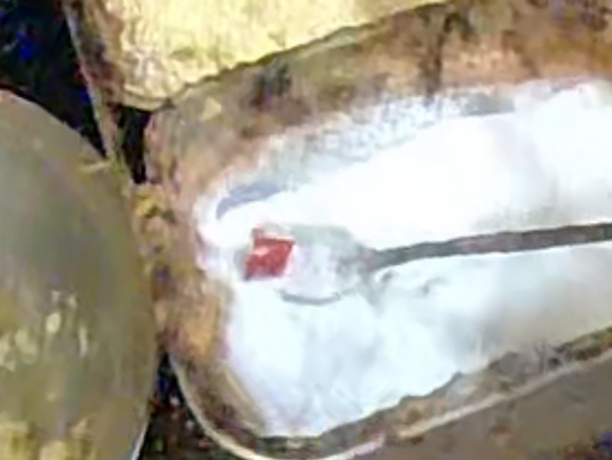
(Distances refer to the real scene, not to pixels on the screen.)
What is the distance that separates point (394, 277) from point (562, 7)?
0.280 feet

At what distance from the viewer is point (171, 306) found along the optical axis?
284mm

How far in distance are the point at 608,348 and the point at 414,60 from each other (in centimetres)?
10.5

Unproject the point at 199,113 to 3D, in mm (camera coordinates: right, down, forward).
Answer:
(-26, -29, 325)

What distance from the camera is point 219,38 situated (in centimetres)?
40.1

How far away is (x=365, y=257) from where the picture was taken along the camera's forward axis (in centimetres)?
34.1

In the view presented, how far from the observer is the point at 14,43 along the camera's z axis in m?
0.357

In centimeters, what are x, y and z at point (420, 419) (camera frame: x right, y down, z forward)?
(2.4, 3.8, 25.9)

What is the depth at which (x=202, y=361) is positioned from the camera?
27.9 centimetres

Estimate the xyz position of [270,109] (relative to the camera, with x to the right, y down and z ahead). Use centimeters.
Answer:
(-0.9, -3.1, 33.1)

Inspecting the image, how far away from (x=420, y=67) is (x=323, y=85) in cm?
2.7

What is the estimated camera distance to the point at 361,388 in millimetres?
325

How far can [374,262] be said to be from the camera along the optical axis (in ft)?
1.118

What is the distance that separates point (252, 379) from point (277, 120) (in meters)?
0.067

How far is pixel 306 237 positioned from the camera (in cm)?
35.3

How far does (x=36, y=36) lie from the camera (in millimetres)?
357
